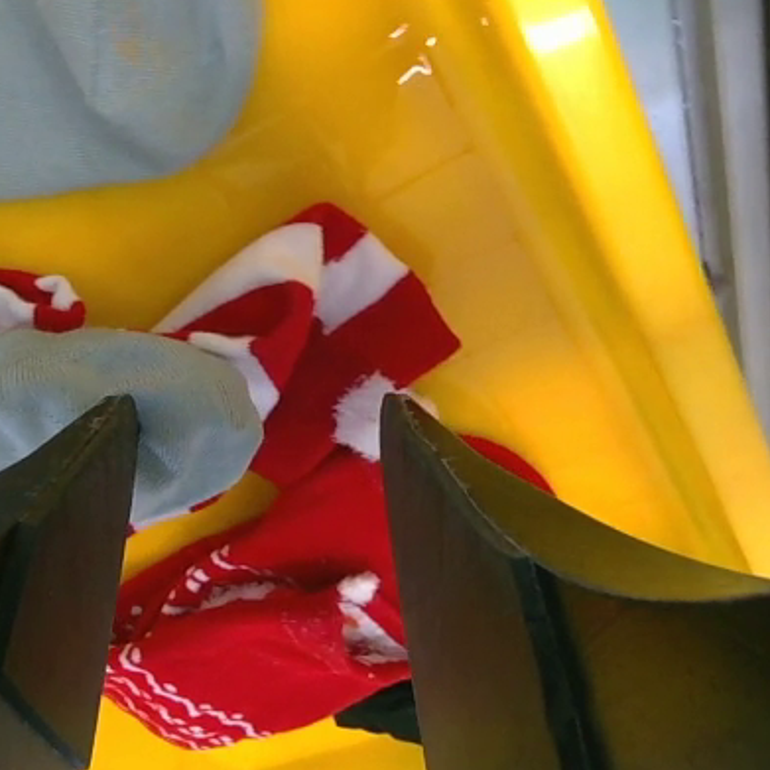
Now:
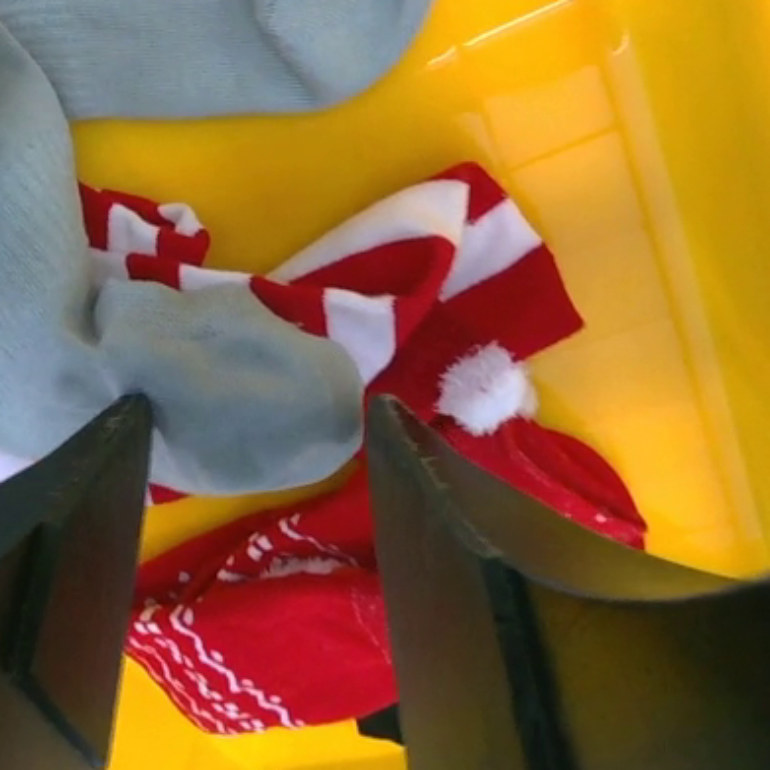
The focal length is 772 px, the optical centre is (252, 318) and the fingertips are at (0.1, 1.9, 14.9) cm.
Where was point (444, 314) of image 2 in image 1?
[326, 348]
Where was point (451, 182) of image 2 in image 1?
[304, 225]
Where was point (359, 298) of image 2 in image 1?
[227, 352]
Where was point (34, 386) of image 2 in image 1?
out of view
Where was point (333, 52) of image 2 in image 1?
[167, 123]
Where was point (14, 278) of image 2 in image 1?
out of view
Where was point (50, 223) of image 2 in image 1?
out of view
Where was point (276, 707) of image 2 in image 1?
[240, 723]
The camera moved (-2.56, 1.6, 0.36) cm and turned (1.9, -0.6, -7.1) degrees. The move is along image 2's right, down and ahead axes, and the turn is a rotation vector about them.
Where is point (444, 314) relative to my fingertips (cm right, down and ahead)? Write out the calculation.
In image 1: (326, 348)
Lens distortion: small
Corrected for the turn = (326, 348) rotated by (-1.9, 0.6, 7.1) degrees = (328, 383)
Parallax in x = 328 - 444 = -116 px
Pixels from centre = 328 - 252 = 76 px
Depth = (focal length * move right - pixels from centre * move ahead) / parallax = (772 * (-2.56) - 76 * 0.36) / (-116) = (-1976.32 - 27.36) / (-116) = -2003.68 / (-116) = 17.3 cm
Right of the camera = (x - centre x) * depth / focal length = (444 - 252) * 17.3 / 772 = 4.3 cm
Down from the camera = (y - centre y) * depth / focal length = (314 - 318) * 17.3 / 772 = -0.1 cm
From the fingertips = (right, down, depth) - fingertips = (4.3, -0.1, 17.3) - (0.1, 1.9, 14.9) = (4.2, -2.0, 2.4) cm
Between the fingers? no
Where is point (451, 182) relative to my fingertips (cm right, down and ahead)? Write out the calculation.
In image 1: (304, 225)
Lens distortion: small
Corrected for the turn = (304, 225) rotated by (-1.9, 0.6, 7.1) degrees = (321, 258)
Parallax in x = 321 - 451 = -130 px
Pixels from centre = 321 - 252 = 69 px
Depth = (focal length * move right - pixels from centre * move ahead) / parallax = (772 * (-2.56) - 69 * 0.36) / (-130) = (-1976.32 - 24.84) / (-130) = -2001.16 / (-130) = 15.4 cm
Right of the camera = (x - centre x) * depth / focal length = (451 - 252) * 15.4 / 772 = 4.0 cm
Down from the camera = (y - centre y) * depth / focal length = (182 - 318) * 15.4 / 772 = -2.7 cm
From the fingertips = (right, down, depth) - fingertips = (4.0, -2.7, 15.4) - (0.1, 1.9, 14.9) = (3.9, -4.6, 0.5) cm
Between the fingers? no
